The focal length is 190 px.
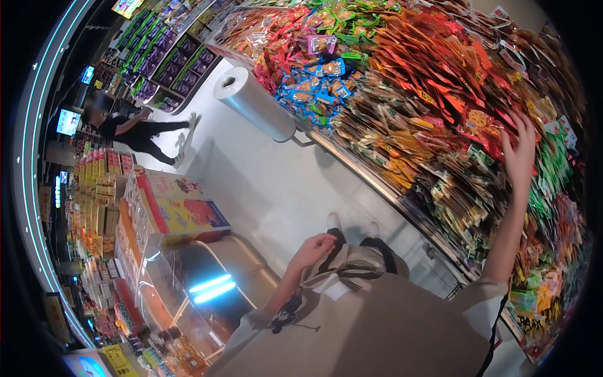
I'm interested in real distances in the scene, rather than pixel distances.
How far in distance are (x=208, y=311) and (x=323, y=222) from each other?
42.92 inches

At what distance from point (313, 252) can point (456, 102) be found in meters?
0.526

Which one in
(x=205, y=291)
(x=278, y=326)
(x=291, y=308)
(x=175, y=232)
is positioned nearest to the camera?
(x=278, y=326)

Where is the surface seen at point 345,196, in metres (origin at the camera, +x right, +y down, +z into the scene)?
(0.336, 0.078, 1.550)

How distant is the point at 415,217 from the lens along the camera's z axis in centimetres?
67.9

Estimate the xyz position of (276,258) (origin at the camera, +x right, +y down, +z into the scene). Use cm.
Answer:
(-26.2, 66.4, 168.3)

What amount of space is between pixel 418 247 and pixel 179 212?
201.5 centimetres

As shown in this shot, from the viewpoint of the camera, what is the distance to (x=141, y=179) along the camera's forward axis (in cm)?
130.8

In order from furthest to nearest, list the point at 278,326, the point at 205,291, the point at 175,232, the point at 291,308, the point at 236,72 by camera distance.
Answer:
the point at 175,232, the point at 205,291, the point at 236,72, the point at 291,308, the point at 278,326

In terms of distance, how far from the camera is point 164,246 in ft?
3.641

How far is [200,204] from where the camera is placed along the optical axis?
181.3 cm

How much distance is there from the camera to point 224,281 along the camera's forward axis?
1.135m

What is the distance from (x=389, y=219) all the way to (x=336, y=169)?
1.918 ft

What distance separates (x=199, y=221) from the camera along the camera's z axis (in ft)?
5.069

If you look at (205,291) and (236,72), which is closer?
(236,72)

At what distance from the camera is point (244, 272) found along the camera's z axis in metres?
1.440

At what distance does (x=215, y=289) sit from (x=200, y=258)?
31.9cm

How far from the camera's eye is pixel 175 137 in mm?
2540

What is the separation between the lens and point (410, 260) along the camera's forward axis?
1.346 m

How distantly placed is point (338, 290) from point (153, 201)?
1602 millimetres

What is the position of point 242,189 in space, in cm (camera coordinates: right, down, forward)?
(-63.8, 3.0, 190.6)

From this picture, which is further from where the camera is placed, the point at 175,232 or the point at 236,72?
the point at 175,232
